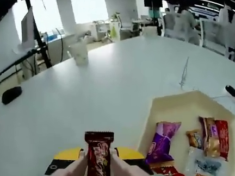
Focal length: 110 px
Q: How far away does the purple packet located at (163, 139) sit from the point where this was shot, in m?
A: 0.136 meters
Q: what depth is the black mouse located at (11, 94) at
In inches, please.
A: 11.1 inches
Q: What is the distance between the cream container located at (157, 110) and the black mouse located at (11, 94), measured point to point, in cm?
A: 45.5 centimeters
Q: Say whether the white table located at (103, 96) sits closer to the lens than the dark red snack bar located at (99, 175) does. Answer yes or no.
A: No
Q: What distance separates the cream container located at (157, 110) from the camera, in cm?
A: 18.9 centimeters
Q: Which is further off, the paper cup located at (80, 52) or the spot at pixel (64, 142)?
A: The paper cup located at (80, 52)
